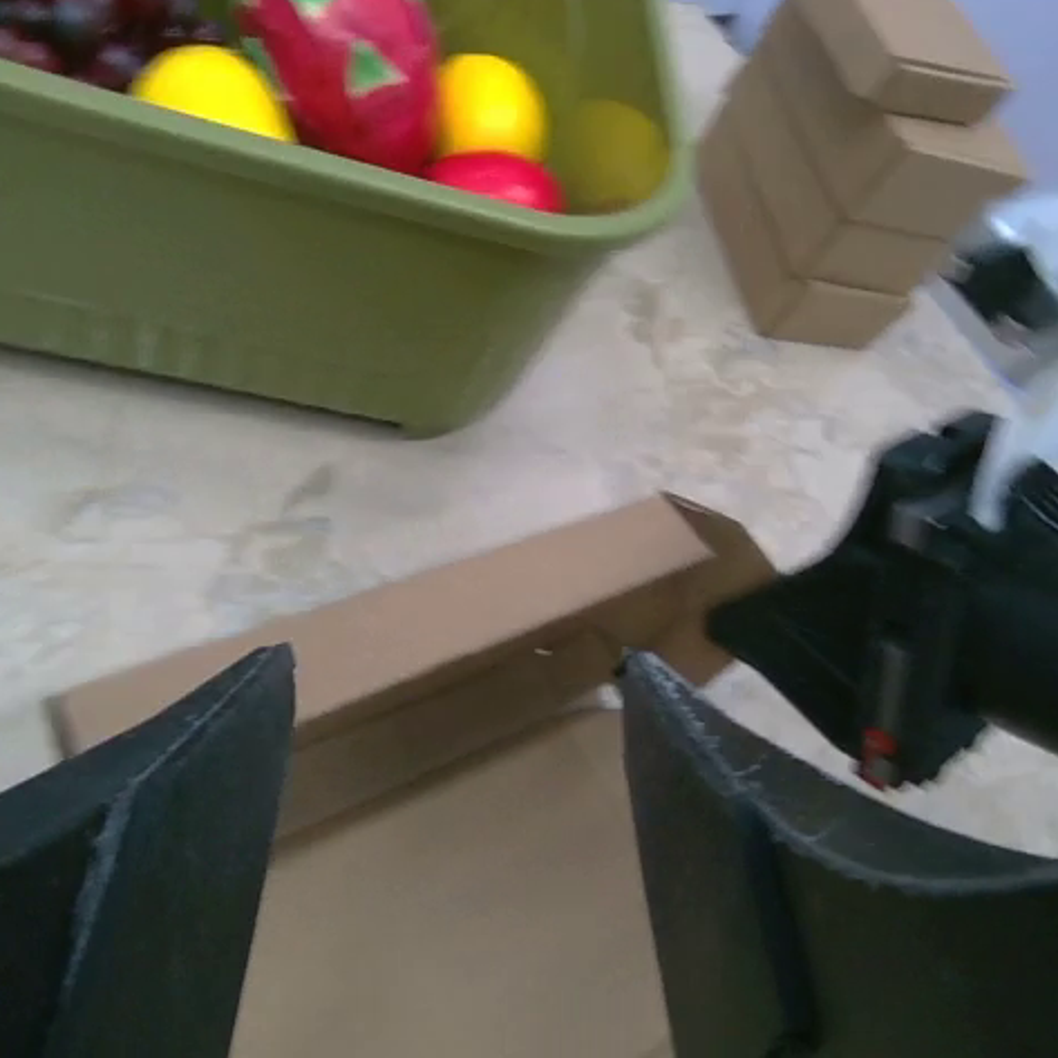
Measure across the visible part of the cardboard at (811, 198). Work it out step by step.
True span ≈ 17.9 cm
Endpoints: (723, 112), (906, 292)
Span in the image = √((906 − 723)² + (292 − 112)²) = 257 px
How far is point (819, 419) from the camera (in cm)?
56.2
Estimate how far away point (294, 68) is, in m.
0.403
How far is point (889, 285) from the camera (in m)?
0.553
